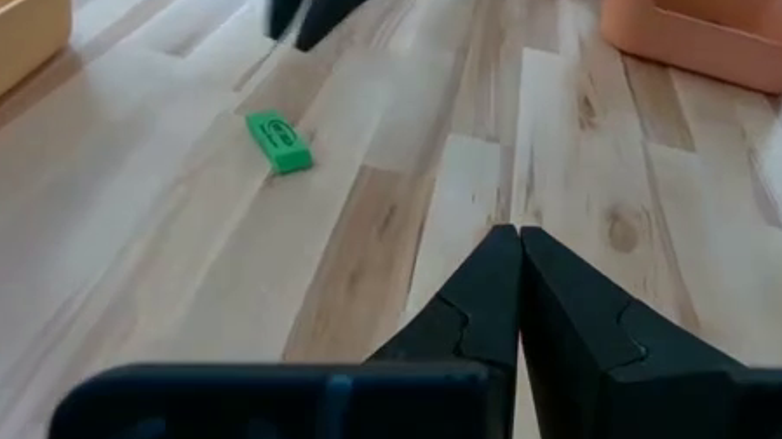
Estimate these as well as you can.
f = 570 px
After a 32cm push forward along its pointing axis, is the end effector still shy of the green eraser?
Nope.

